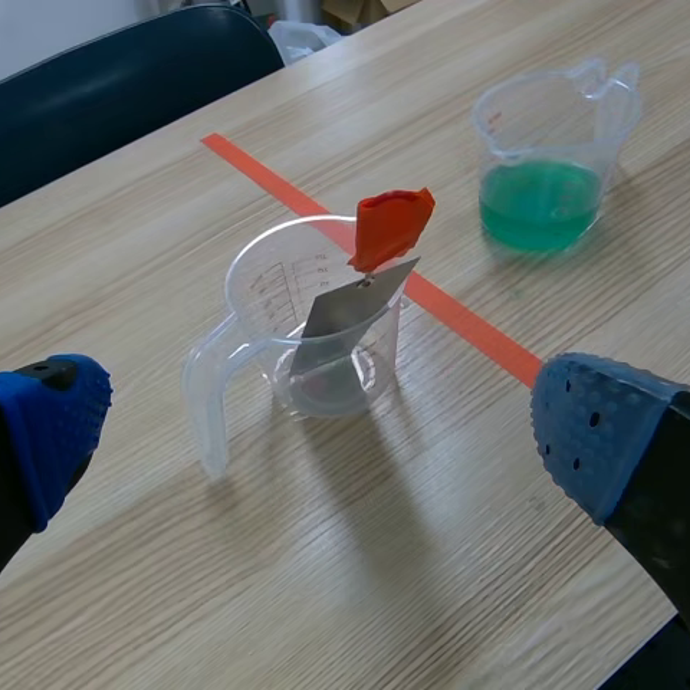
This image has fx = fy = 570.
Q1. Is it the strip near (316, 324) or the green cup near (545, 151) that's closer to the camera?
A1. the strip

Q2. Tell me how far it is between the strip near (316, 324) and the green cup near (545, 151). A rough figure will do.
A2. 0.19 m

